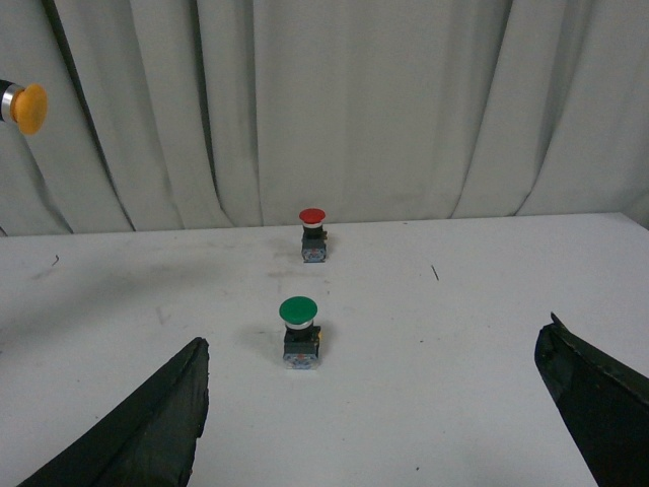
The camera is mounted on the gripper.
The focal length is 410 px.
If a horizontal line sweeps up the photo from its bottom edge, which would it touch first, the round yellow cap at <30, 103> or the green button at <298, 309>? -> The green button.
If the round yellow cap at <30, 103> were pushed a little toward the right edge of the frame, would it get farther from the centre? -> No.
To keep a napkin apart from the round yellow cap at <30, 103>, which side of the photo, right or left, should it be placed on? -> Right.
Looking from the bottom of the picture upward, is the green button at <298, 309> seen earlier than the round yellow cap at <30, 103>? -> Yes.
